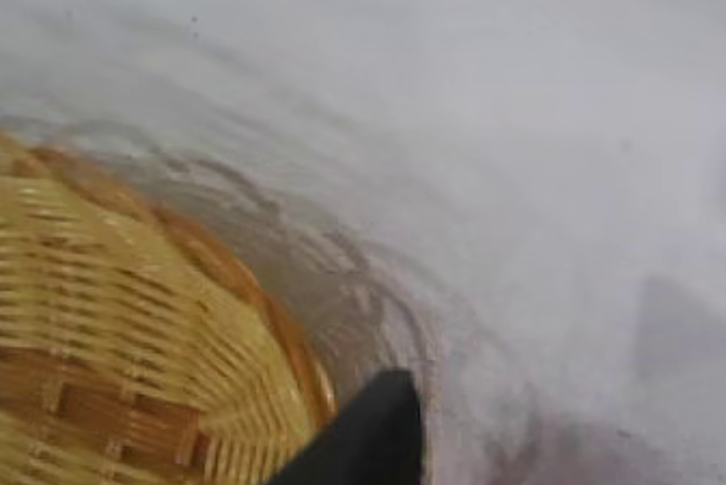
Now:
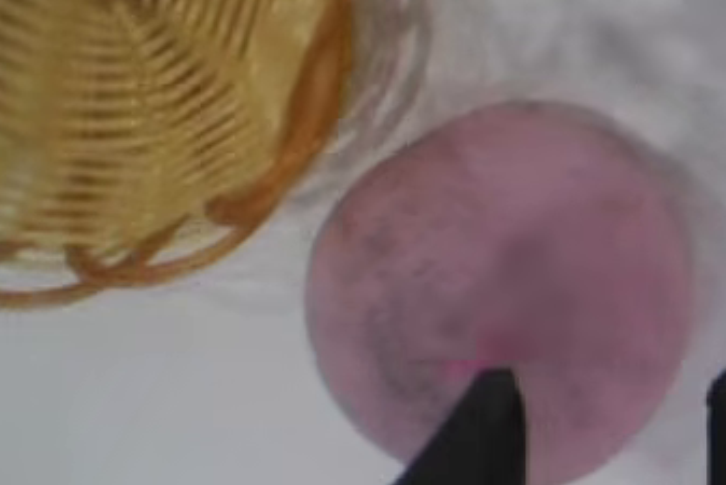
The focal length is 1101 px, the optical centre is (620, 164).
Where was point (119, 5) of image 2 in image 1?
[189, 484]
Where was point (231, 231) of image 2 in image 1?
out of view
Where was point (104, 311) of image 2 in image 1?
out of view
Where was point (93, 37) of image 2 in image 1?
out of view
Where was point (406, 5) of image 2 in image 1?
hidden
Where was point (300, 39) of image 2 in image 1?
out of view
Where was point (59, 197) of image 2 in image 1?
out of view
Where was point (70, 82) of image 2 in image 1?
out of view
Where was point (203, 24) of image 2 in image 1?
out of view
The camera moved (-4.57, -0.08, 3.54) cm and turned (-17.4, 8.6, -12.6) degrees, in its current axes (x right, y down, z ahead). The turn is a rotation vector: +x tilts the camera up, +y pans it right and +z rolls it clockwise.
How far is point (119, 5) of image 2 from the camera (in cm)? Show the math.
Match in image 1: (189, 484)
Lens distortion: small
With the camera's turn undone = (189, 484) rotated by (17.4, -8.6, 12.6) degrees = (-26, 30)
Disparity in x = -26 - 119 = -145 px
Pixels from centre = -26 - 620 = -646 px
Depth = (focal length * move right - pixels from centre * move ahead) / disparity = (1101 * (-4.57) - (-646) * 3.54) / (-145) = (-5031.57 - (-2286.84)) / (-145) = -2744.73 / (-145) = 18.9 cm
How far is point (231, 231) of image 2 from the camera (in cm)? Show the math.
Match in image 1: out of view, so can't triangulate
Depth by eye ~ 17.4 cm
